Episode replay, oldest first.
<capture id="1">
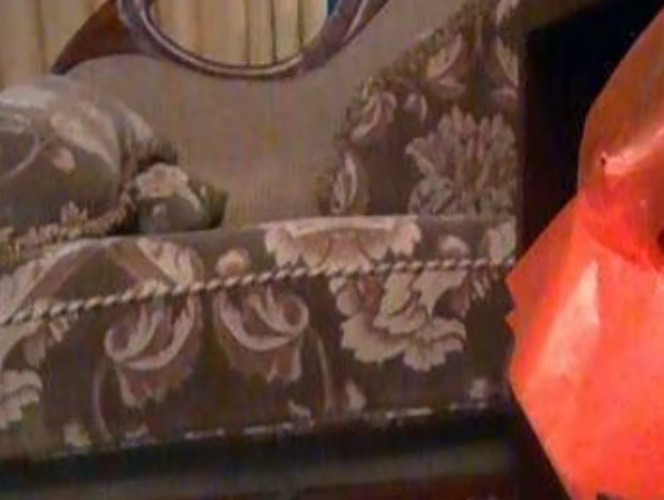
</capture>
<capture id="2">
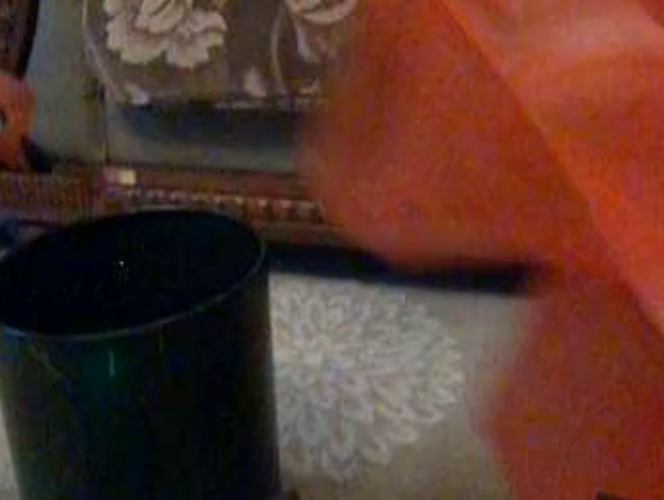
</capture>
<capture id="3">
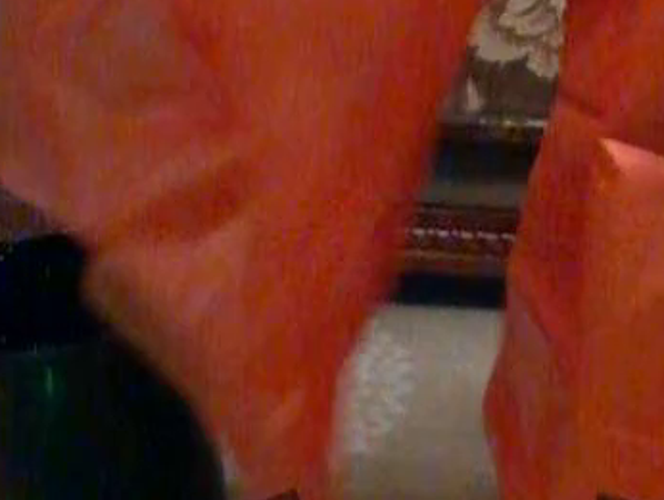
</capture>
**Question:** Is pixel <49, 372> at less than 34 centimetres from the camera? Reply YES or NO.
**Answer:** NO

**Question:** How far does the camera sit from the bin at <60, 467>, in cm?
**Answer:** around 47.5 centimetres

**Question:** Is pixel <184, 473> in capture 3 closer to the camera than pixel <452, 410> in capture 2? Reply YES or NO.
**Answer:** YES

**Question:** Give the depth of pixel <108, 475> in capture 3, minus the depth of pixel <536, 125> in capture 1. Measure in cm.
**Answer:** -7.6 centimetres

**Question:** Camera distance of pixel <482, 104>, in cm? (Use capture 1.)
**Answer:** around 150.7 centimetres

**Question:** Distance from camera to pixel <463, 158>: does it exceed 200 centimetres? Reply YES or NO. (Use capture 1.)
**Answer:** NO

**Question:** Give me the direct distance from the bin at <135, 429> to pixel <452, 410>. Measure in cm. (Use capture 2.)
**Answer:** around 47.6 centimetres

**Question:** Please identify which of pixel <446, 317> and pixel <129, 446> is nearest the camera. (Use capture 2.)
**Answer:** pixel <129, 446>

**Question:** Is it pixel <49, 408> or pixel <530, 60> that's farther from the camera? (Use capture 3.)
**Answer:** pixel <530, 60>

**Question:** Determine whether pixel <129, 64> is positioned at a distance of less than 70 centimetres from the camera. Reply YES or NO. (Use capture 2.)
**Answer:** NO

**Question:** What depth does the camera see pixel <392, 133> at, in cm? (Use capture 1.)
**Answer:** around 150.1 centimetres

